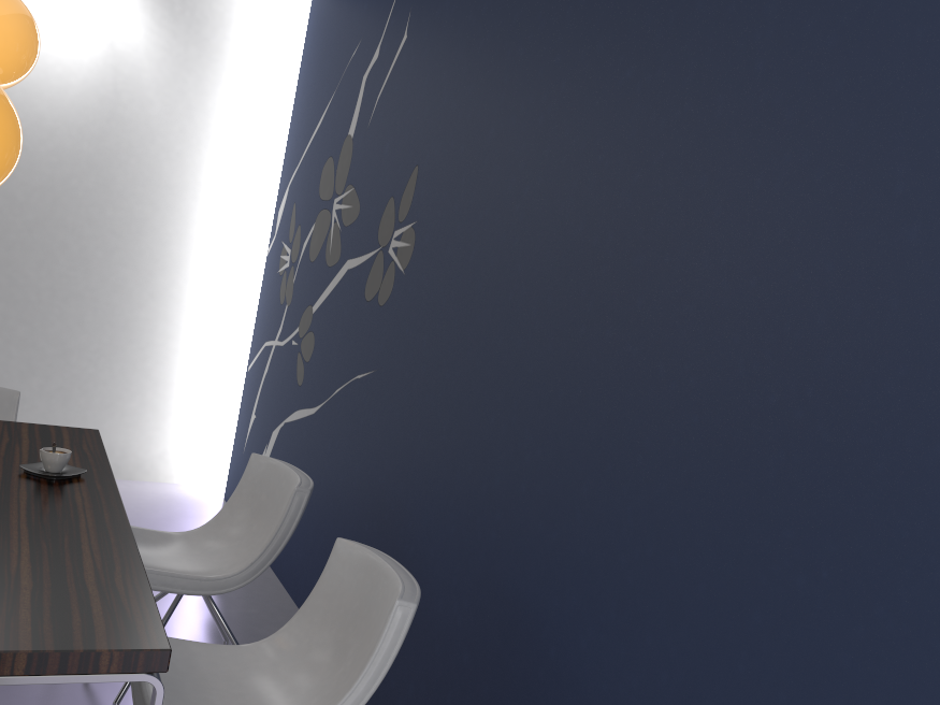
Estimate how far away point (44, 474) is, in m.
2.837
